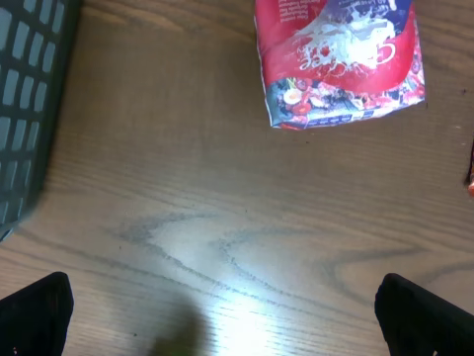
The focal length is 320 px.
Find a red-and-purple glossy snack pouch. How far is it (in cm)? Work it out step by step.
Position in the image: (341, 49)
Opposite edges: (261, 66), (420, 48)
Apparent size = √((420 - 261)² + (66 - 48)²) = 160 px
True size ≈ 13.5 cm
Depth = focal length · true size / apparent size = 320 · 13.5 / 160 = 27.0 cm
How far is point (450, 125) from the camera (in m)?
0.320
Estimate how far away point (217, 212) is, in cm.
34.0
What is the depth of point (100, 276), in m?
0.352
